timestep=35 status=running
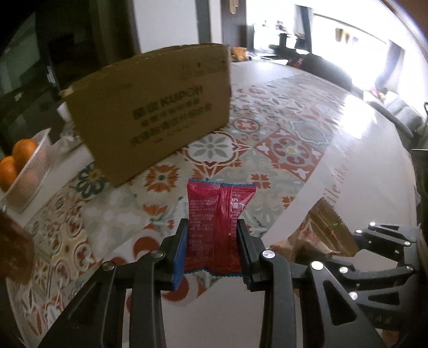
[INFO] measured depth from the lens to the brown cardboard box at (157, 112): 18cm
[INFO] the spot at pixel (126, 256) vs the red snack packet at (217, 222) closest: the red snack packet at (217, 222)
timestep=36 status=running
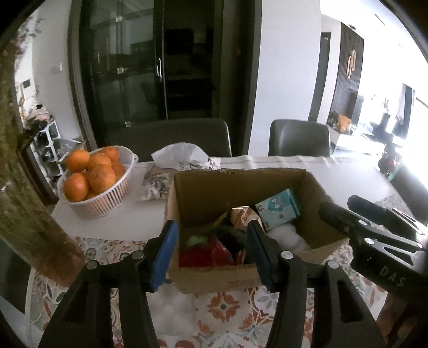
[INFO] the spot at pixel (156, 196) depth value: 37cm
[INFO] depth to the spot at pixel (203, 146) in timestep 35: 26cm
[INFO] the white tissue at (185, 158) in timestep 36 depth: 39cm
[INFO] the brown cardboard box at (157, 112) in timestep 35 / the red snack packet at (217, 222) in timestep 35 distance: 15cm
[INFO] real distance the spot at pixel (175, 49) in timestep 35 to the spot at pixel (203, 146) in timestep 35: 22cm
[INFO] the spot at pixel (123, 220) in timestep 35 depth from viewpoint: 18cm
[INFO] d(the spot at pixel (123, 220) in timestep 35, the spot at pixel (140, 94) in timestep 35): 15cm
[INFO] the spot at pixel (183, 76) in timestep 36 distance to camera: 119cm
